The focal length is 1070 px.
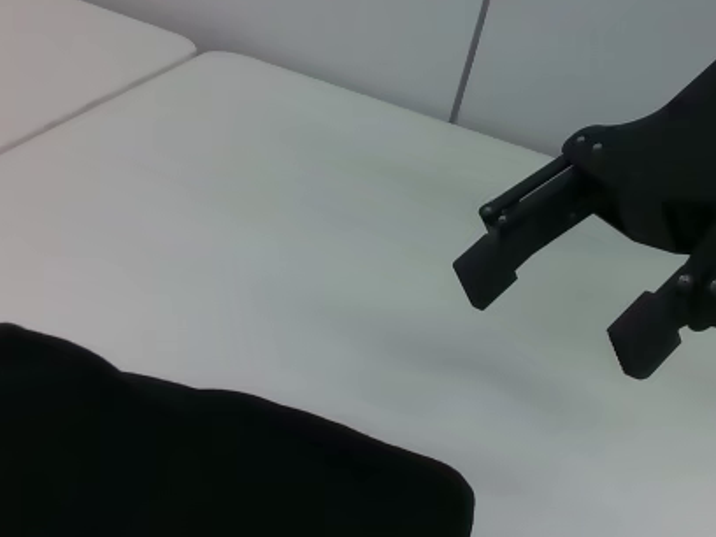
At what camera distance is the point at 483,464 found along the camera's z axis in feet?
1.467

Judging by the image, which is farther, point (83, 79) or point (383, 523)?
point (83, 79)

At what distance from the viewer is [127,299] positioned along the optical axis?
499mm

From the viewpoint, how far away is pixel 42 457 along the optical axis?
0.389 meters

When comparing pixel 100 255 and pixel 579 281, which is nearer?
pixel 100 255

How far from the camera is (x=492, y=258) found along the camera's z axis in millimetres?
386

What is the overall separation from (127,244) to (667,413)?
0.912ft

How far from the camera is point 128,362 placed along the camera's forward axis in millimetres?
456

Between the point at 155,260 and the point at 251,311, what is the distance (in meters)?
0.059

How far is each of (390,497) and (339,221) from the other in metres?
0.244

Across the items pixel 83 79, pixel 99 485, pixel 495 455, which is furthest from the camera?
pixel 83 79

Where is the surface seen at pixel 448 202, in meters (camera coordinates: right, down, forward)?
(0.057, -0.042, 0.676)

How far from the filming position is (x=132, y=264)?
20.71 inches

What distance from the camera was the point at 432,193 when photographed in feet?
2.244

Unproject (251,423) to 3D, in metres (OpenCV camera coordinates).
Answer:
(-0.041, 0.061, 0.426)

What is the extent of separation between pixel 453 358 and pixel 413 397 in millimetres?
44

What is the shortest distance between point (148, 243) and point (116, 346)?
0.094 meters

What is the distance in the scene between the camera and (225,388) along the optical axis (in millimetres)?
453

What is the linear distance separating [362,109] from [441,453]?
0.394 m

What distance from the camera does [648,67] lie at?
76.9cm

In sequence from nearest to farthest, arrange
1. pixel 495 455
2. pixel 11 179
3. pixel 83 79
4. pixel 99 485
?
pixel 99 485 < pixel 495 455 < pixel 11 179 < pixel 83 79

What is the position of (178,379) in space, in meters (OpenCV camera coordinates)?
(-0.075, 0.046, 0.453)
